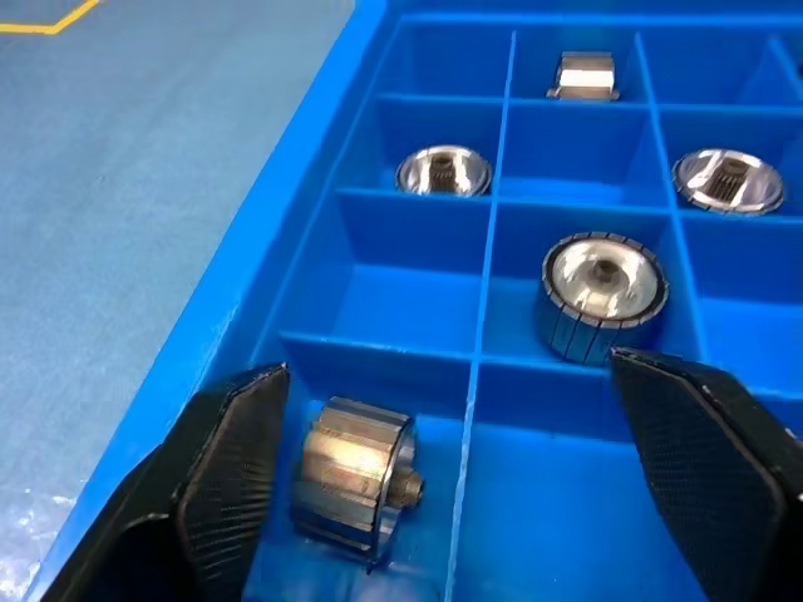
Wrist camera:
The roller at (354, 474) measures 3 centimeters across.
